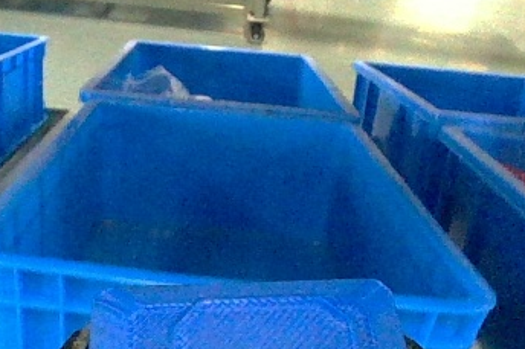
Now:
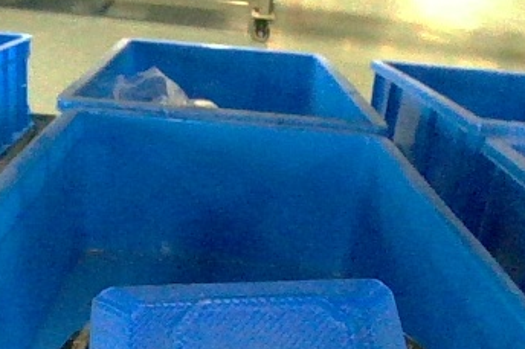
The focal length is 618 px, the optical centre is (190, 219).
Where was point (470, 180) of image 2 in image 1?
[430, 163]
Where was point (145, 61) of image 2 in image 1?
[151, 61]
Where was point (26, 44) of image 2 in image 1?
[43, 45]
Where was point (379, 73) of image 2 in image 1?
[360, 73]
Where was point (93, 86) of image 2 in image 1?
[108, 81]
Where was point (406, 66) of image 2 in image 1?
[388, 67]
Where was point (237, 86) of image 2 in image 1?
[232, 83]
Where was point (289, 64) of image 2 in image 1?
[280, 64]
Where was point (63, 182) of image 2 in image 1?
[87, 160]
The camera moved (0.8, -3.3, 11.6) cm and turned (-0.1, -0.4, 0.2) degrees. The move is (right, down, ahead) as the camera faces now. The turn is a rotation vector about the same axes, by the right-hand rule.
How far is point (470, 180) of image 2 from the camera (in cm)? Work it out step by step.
Same point in image 1: (430, 163)
Lens distortion: small
Without the rotation = (430, 163) rotated by (0.1, 0.4, -0.2) degrees = (435, 161)
Shift in x = 435 - 470 = -35 px
Pixels from centre = 435 - 190 = 245 px
Depth = (focal length × move right - pixels from centre × move ahead) / shift = (618 × 0.8 - 245 × 11.6) / (-35) = (494.4 - 2842) / (-35) = -2347.6 / (-35) = 67.1 cm
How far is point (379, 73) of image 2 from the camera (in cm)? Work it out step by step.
Same point in image 1: (360, 73)
Lens distortion: small
Without the rotation = (360, 73) rotated by (0.1, 0.4, -0.2) degrees = (364, 71)
Shift in x = 364 - 379 = -15 px
Pixels from centre = 364 - 190 = 174 px
Depth = (focal length × move right - pixels from centre × move ahead) / shift = (618 × 0.8 - 174 × 11.6) / (-15) = (494.4 - 2018.4) / (-15) = -1524 / (-15) = 101.6 cm
